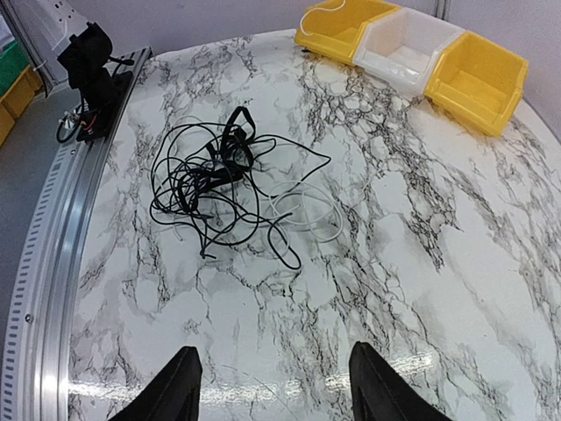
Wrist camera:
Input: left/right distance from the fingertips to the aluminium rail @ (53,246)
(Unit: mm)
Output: left: 292 millimetres
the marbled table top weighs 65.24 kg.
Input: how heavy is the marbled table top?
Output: 65.24 kg
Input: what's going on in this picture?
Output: a gripper with two dark fingers is over a white marbled table with a tangle of black cables, a thin white cable and some plastic bins on it.
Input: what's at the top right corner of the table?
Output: yellow and white plastic bins
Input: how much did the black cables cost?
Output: i can't tell the price from the photo.
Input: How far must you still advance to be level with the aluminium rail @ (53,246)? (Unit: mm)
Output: around 211 millimetres
